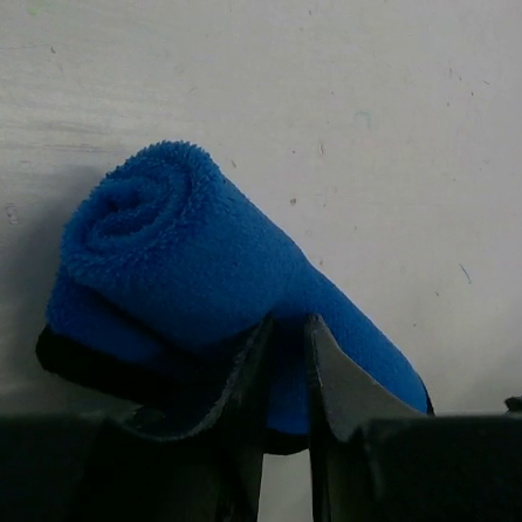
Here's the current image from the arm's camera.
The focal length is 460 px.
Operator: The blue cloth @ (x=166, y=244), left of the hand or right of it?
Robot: Left.
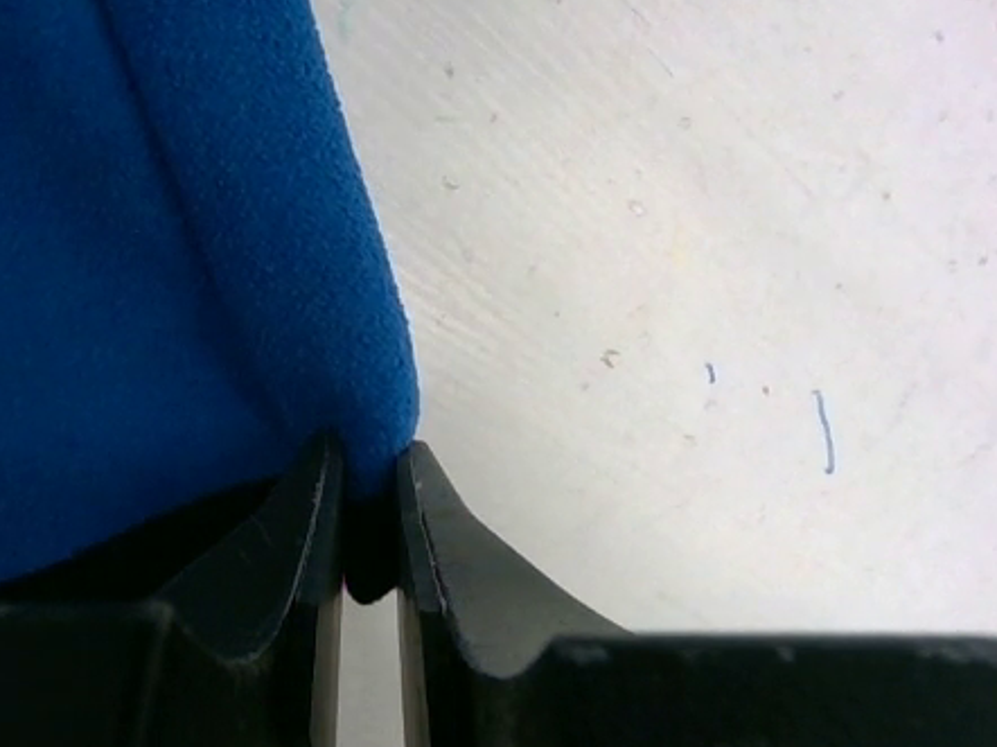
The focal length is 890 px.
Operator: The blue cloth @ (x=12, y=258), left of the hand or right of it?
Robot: Left.
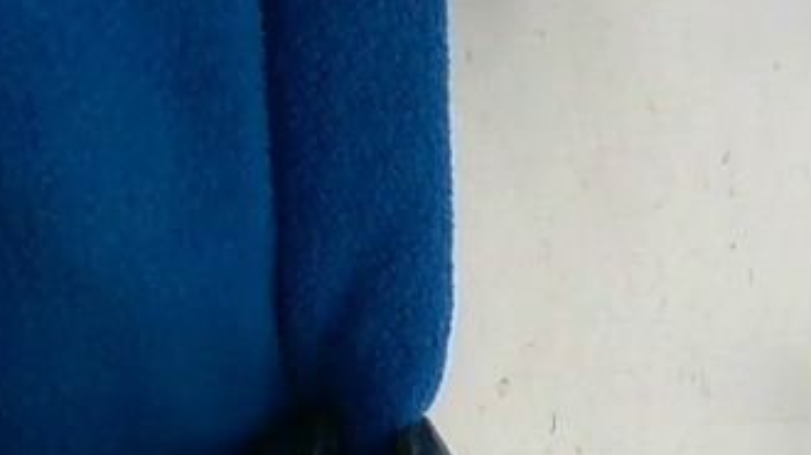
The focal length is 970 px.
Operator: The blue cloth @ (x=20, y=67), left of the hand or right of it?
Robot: Left.
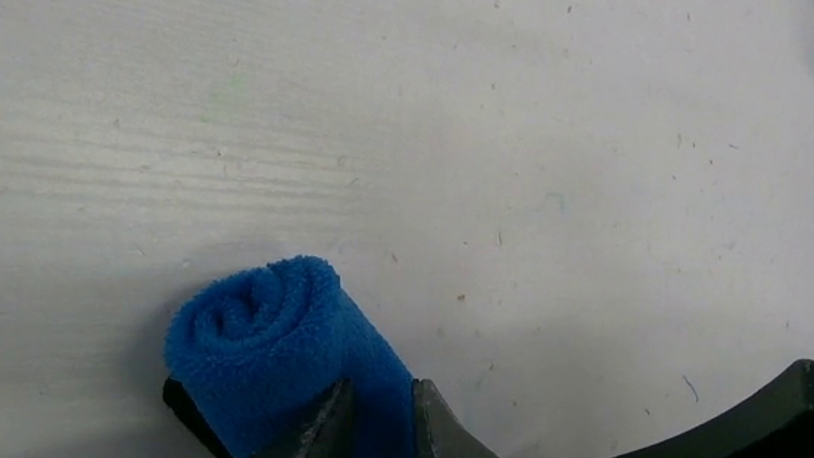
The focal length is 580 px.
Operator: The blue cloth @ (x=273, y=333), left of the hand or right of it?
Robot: Left.
